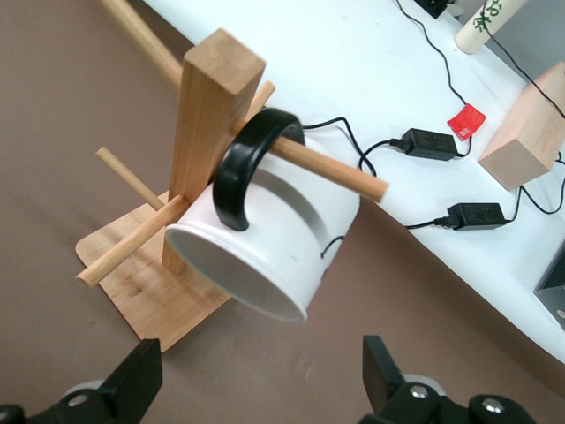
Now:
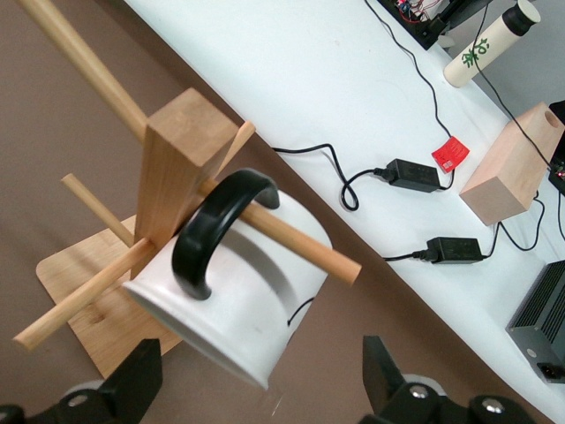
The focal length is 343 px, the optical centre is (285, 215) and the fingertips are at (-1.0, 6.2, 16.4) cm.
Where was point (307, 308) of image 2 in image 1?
[338, 245]
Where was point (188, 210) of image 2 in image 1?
[221, 152]
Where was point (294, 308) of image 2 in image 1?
[326, 242]
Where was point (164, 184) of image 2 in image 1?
[200, 124]
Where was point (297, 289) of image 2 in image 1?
[327, 224]
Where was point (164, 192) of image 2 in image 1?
[200, 134]
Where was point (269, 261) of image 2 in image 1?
[301, 196]
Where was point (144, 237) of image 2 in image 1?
[178, 193]
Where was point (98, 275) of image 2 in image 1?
[141, 226]
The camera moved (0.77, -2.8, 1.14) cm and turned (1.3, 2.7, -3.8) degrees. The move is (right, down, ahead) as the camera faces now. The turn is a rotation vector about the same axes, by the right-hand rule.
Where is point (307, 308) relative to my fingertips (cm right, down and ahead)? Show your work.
In image 1: (338, 245)
Lens distortion: small
With the camera's turn undone = (338, 245) rotated by (-1.3, -2.7, 3.8) degrees = (319, 256)
Shift in y = 256 − 308 = -52 px
Pixels from centre = 256 − 215 = 41 px
Depth = (focal length × move down − pixels from centre × move ahead) / shift = (343 × (-2.8) − 41 × 1.14) / (-52) = (-960.4 − 46.74) / (-52) = -1007.14 / (-52) = 19.4 cm
Right of the camera = (x − centre x) × depth / focal length = (307 − 285) × 19.4 / 343 = 1.2 cm
Down from the camera = (y − centre y) × depth / focal length = (308 − 215) × 19.4 / 343 = 5.3 cm
From the fingertips = (right, down, depth) − fingertips = (1.2, 5.3, 19.4) − (-1.0, 6.2, 16.4) = (2.2, -0.9, 3.0) cm
Between the fingers? no
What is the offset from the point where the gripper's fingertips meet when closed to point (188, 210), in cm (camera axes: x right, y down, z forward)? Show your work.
In image 1: (221, 152)
Lens distortion: small
With the camera's turn undone = (221, 152) rotated by (-1.3, -2.7, 3.8) degrees = (209, 155)
Shift in y = 155 − 210 = -55 px
Pixels from centre = 155 − 215 = -60 px
Depth = (focal length × move down − pixels from centre × move ahead) / shift = (343 × (-2.8) − (-60) × 1.14) / (-55) = (-960.4 − (-68.4)) / (-55) = -892 / (-55) = 16.2 cm
Right of the camera = (x − centre x) × depth / focal length = (188 − 285) × 16.2 / 343 = -4.6 cm
Down from the camera = (y − centre y) × depth / focal length = (210 − 215) × 16.2 / 343 = -0.2 cm
From the fingertips = (right, down, depth) − fingertips = (-4.6, -0.2, 16.2) − (-1.0, 6.2, 16.4) = (-3.6, -6.4, -0.2) cm
Between the fingers? no
